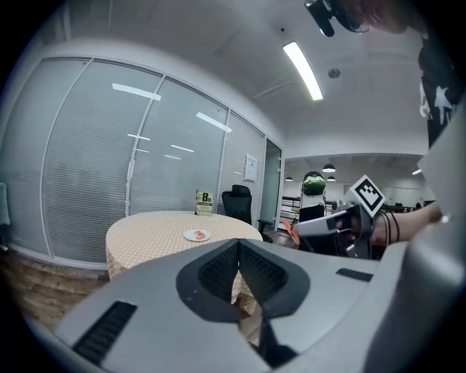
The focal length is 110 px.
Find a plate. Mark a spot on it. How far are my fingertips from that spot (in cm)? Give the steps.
Where the fingertips would meet: at (241, 236), depth ≈ 11.0 cm
Plate: at (196, 235), depth ≈ 57.0 cm
Forward = object depth - fingertip depth = 57.0 - 11.0 = 46.0 cm
Right of the fingertips ≈ -22.0 cm
Down from the fingertips ≈ 22.9 cm
Distance = √(forward² + right² + down²) = √(46.0² + (-22.0)² + 22.9²) = 55.9 cm
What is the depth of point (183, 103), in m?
1.13
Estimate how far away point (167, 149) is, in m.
1.08
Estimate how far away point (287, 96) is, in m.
2.16
